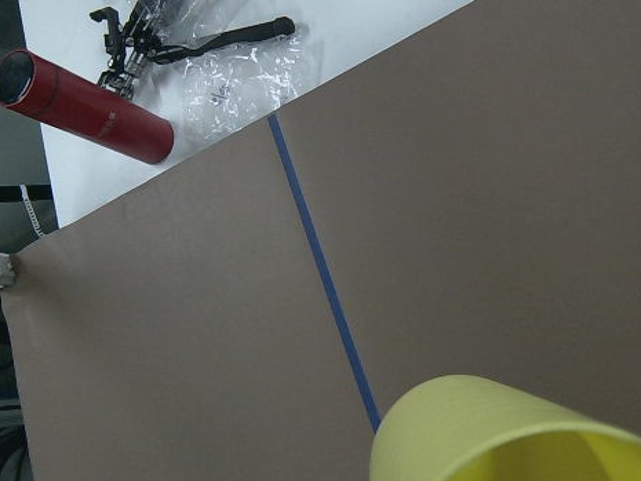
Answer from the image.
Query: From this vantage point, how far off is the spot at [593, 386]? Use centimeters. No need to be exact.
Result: 48
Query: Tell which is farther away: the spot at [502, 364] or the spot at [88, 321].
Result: spot at [88, 321]
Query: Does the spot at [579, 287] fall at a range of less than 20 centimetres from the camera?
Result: no
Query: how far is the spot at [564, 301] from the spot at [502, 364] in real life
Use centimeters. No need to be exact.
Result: 7
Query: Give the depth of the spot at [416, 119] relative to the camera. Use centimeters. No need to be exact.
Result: 57
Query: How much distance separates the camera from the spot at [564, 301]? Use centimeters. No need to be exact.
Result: 50
